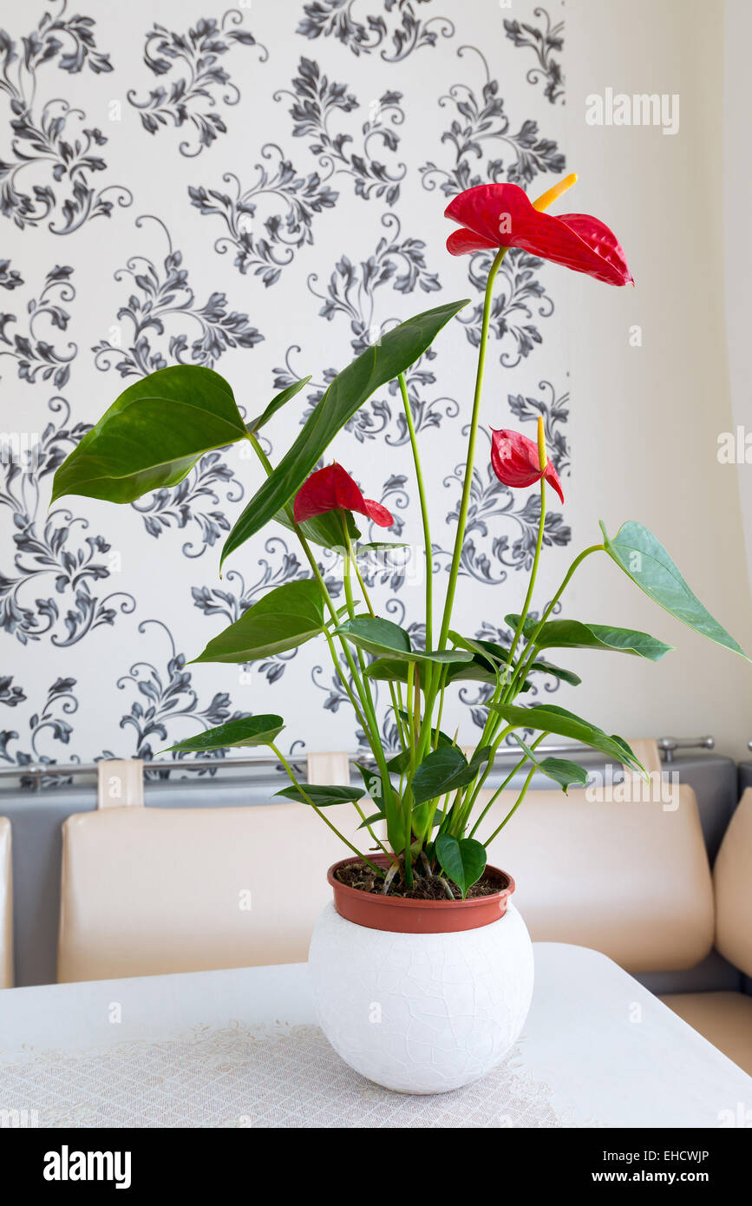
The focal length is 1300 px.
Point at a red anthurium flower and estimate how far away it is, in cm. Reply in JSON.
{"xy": [535, 231], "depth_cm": 83.5}
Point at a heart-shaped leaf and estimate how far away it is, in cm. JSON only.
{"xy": [337, 415], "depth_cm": 78.2}
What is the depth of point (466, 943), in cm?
91.0
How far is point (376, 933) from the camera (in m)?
0.919
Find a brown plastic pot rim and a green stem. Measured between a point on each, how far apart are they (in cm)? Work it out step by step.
Brown plastic pot rim: pixel (416, 909), depth ≈ 90.9 cm
Green stem: pixel (471, 450), depth ≈ 88.7 cm
Offset in the image plane ≈ 32.2 cm
Depth offset = 90.9 - 88.7 = 2.2 cm
Distance = √(offset in the image plane² + depth offset²) = √(32.2² + 2.2²) = 32.3 cm
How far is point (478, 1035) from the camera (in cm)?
90.5
